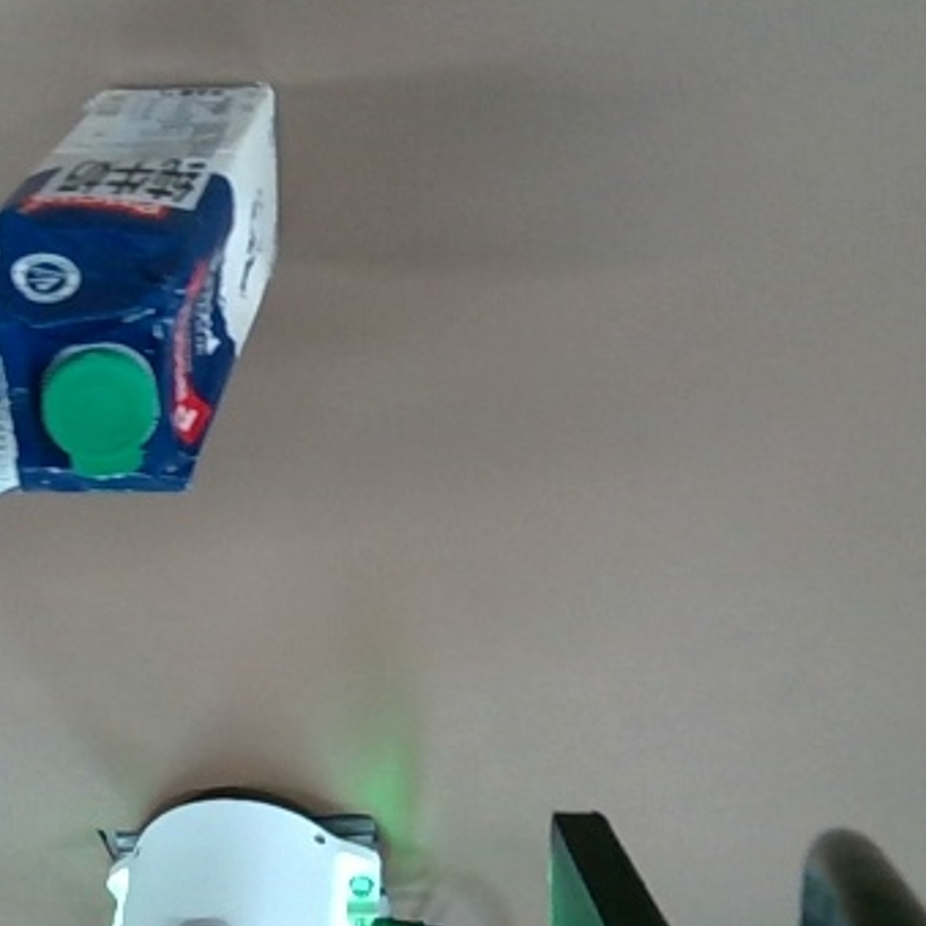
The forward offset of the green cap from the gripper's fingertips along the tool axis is 0.135 meters.
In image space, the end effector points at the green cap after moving up.
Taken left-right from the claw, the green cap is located 0.045 meters to the left.
